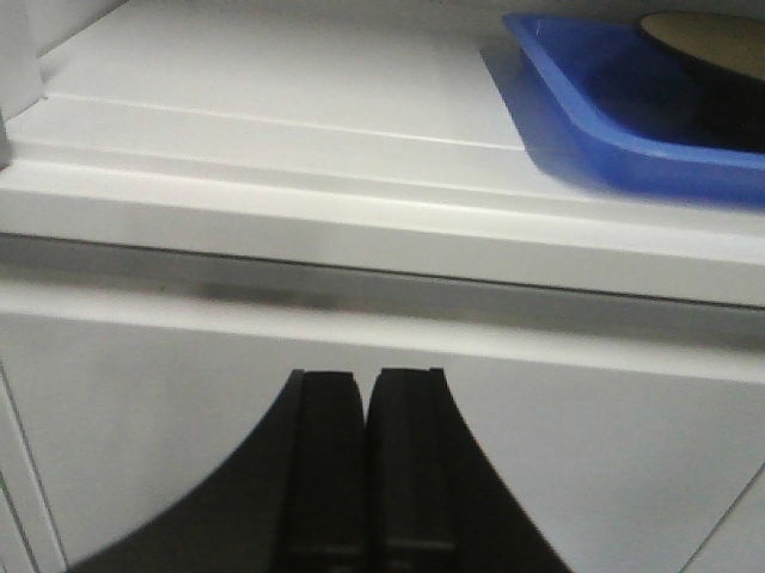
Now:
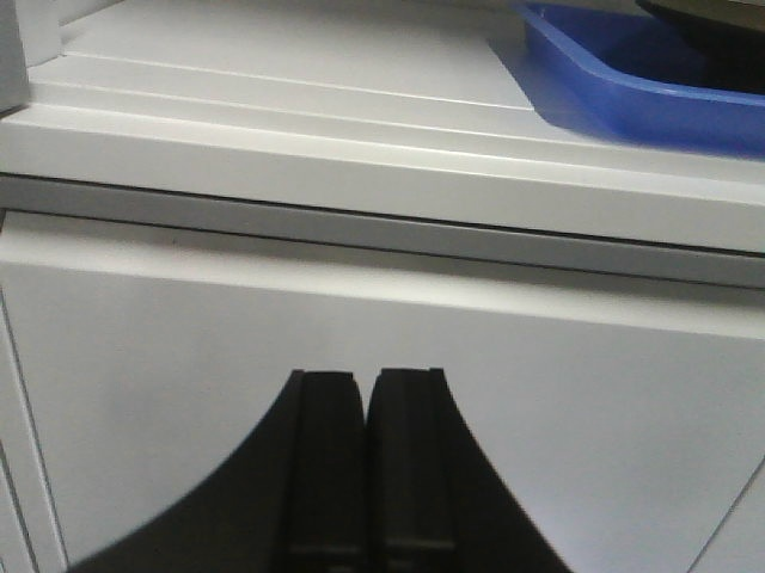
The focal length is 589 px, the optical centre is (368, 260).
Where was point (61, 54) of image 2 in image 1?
[42, 96]
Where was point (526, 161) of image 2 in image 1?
[516, 218]
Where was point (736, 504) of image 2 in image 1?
[714, 522]
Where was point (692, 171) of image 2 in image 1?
[681, 224]
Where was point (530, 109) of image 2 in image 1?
[520, 149]
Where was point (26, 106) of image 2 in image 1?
[8, 164]
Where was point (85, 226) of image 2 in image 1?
[75, 278]
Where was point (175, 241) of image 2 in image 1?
[166, 292]
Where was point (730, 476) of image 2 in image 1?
[709, 499]
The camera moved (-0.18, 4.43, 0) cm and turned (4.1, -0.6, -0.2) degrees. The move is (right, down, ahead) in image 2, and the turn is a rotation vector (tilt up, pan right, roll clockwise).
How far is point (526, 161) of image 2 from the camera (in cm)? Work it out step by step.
In image 1: (516, 218)
Lens distortion: small
Without the rotation = (516, 218) rotated by (-4.1, 0.6, 0.2) degrees = (522, 261)
Shift in y = 261 - 161 = 100 px
Pixels from centre = 261 - 260 = 1 px
Depth = (focal length * move down - pixels from centre * move ahead) / shift = (589 * 4.43 - 1 * 0) / 100 = (2609.27 - 0) / 100 = 2609.27 / 100 = 26.1 cm
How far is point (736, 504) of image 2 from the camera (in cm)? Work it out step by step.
In image 1: (714, 522)
Lens distortion: small
Without the rotation = (714, 522) rotated by (-4.1, 0.6, 0.2) degrees = (734, 577)
Shift in y = 577 - 504 = 73 px
Pixels from centre = 577 - 260 = 317 px
Depth = (focal length * move down - pixels from centre * move ahead) / shift = (589 * 4.43 - 317 * 0) / 73 = (2609.27 - 0) / 73 = 2609.27 / 73 = 35.7 cm
